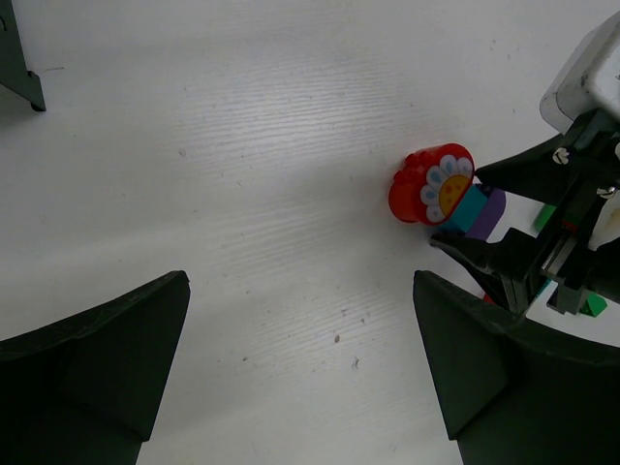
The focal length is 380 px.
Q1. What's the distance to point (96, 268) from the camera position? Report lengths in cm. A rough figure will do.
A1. 23 cm.

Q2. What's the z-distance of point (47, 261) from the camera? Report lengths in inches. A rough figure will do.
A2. 9 in.

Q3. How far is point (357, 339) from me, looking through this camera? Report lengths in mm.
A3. 296 mm.

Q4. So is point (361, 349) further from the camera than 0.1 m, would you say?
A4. Yes.

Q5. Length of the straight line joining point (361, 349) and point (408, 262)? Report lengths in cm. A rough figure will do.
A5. 8 cm.

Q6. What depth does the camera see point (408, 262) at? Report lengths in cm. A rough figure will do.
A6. 30 cm.

